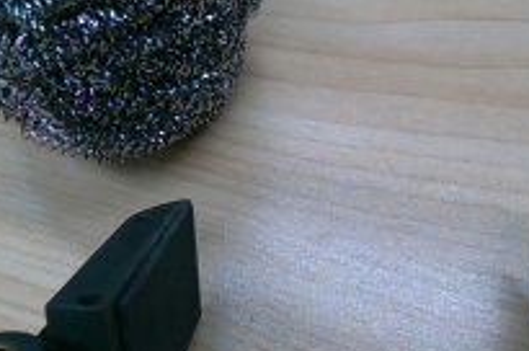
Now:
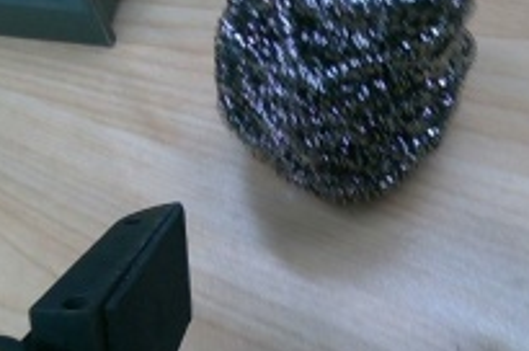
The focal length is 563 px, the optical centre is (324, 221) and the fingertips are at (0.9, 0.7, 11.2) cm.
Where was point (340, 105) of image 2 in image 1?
[63, 42]
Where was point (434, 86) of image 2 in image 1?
[199, 21]
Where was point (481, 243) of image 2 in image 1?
[282, 199]
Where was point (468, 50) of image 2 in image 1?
out of view
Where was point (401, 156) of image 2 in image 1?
[170, 105]
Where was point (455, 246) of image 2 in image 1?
[253, 204]
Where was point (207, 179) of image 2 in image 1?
out of view
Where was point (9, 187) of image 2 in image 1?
out of view
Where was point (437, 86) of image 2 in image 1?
[203, 21]
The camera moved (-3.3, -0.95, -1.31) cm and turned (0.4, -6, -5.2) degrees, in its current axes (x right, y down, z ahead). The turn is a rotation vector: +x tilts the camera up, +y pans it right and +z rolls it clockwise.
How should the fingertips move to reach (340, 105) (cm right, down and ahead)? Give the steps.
Same point in image 1: (63, 42)
Lens distortion: small
Corrected for the turn = (63, 42) rotated by (-0.4, 6, 5.2) degrees = (148, 34)
Disparity in x = 148 - 340 = -192 px
Pixels from centre = 148 - 324 = -176 px
Depth = (focal length · move right - pixels from centre · move ahead) / disparity = (563 · (-3.3) - (-176) · (-1.31)) / (-192) = (-1857.9 - 230.56) / (-192) = -2088.46 / (-192) = 10.9 cm
Right of the camera = (x - centre x) · depth / focal length = (340 - 324) · 10.9 / 563 = 0.3 cm
Down from the camera = (y - centre y) · depth / focal length = (105 - 221) · 10.9 / 563 = -2.2 cm
From the fingertips = (right, down, depth) - fingertips = (0.3, -2.2, 10.9) - (0.9, 0.7, 11.2) = (-0.6, -2.9, -0.3) cm
Between the fingers? no
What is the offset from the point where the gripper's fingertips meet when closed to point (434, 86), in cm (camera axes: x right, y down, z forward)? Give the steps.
Same point in image 1: (199, 21)
Lens distortion: small
Corrected for the turn = (199, 21) rotated by (-0.4, 6, 5.2) degrees = (278, 21)
Disparity in x = 278 - 434 = -156 px
Pixels from centre = 278 - 324 = -46 px
Depth = (focal length · move right - pixels from centre · move ahead) / disparity = (563 · (-3.3) - (-46) · (-1.31)) / (-156) = (-1857.9 - 60.26) / (-156) = -1918.16 / (-156) = 12.3 cm
Right of the camera = (x - centre x) · depth / focal length = (434 - 324) · 12.3 / 563 = 2.4 cm
Down from the camera = (y - centre y) · depth / focal length = (86 - 221) · 12.3 / 563 = -2.9 cm
From the fingertips = (right, down, depth) - fingertips = (2.4, -2.9, 12.3) - (0.9, 0.7, 11.2) = (1.5, -3.6, 1.1) cm
Between the fingers? no
